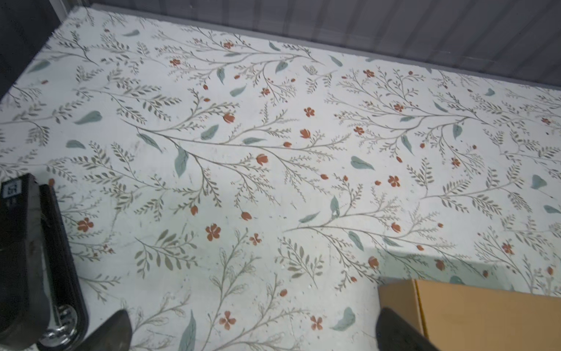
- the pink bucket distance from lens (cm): No pink bucket in this image.
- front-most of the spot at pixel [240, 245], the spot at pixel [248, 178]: spot at pixel [240, 245]
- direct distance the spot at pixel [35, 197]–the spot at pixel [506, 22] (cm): 70.1
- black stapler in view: Yes.
